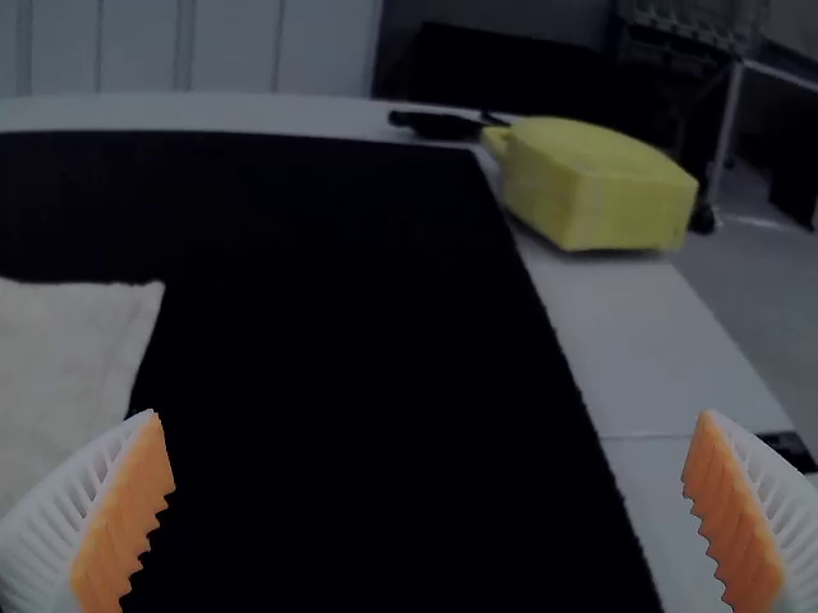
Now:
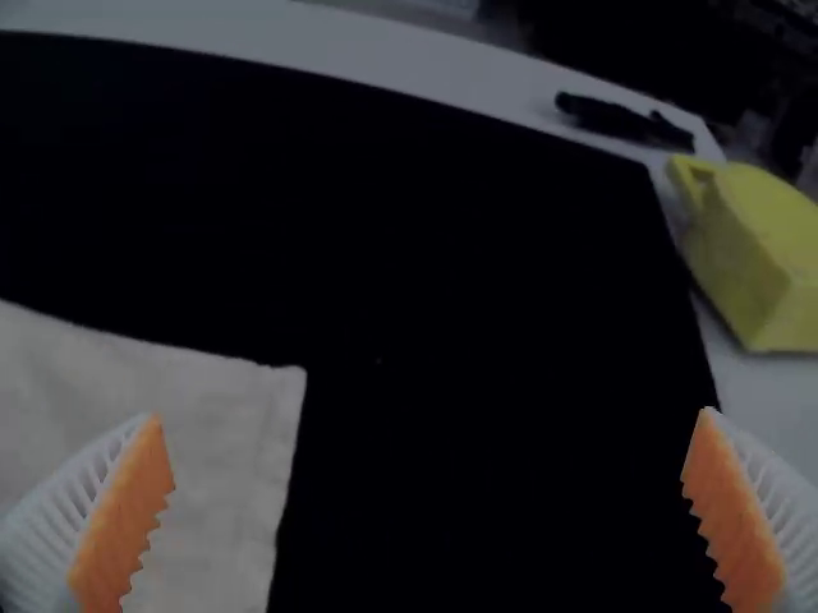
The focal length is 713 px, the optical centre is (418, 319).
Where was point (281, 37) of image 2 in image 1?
[161, 114]
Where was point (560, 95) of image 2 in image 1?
[391, 113]
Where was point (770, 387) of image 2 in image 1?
[595, 278]
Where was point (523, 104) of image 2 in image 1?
[364, 129]
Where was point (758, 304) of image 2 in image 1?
[560, 205]
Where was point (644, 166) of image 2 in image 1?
[469, 151]
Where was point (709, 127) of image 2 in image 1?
hidden
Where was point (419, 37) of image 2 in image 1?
[277, 99]
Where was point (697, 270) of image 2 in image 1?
[511, 203]
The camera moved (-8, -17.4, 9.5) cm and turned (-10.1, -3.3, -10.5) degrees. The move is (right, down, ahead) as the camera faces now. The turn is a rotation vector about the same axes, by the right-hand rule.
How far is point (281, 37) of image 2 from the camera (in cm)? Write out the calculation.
Match in image 1: (161, 114)
Lens distortion: too large to triangulate
Estimated depth ≈ 77.1 cm
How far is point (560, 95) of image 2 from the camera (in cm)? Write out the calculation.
Match in image 1: (391, 113)
Lens distortion: too large to triangulate
Estimated depth ≈ 76.3 cm
